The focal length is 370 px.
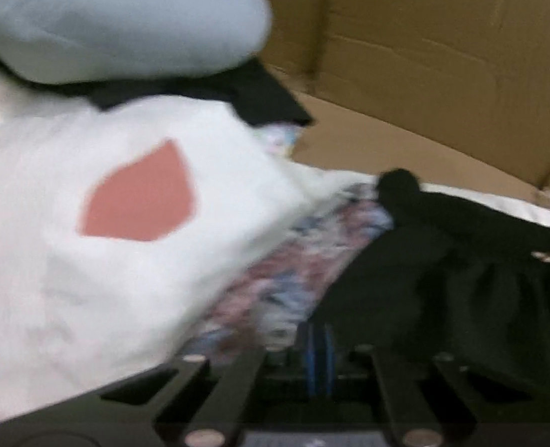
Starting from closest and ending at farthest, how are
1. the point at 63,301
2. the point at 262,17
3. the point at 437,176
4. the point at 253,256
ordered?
the point at 63,301
the point at 253,256
the point at 262,17
the point at 437,176

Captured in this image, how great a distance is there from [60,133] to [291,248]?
0.175 metres

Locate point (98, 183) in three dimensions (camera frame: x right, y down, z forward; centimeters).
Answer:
(-10.7, -2.4, 20.4)

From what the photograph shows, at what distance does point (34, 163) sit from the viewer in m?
0.204

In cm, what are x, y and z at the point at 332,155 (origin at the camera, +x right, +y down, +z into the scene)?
(5.5, -6.7, 35.4)

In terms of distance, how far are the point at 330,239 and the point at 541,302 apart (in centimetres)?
14.4

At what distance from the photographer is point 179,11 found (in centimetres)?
23.4

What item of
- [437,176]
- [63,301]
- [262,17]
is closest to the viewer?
[63,301]

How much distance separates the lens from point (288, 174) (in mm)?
268

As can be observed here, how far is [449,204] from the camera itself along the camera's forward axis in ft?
0.764

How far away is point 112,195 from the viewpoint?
204 mm

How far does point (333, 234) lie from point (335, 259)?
1.5 cm

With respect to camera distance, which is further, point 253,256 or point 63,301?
point 253,256

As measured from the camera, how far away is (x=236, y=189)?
234mm

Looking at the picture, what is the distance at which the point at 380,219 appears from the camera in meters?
0.224

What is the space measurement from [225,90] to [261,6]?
8.6 cm

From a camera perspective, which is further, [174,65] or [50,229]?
[174,65]

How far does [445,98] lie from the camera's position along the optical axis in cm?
35.1

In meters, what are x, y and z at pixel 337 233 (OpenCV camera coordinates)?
(0.036, 0.006, 0.213)

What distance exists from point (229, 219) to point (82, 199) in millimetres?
92

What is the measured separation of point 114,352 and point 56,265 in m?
0.060

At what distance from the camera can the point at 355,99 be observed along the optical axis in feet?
1.347

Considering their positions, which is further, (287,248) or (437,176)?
(437,176)
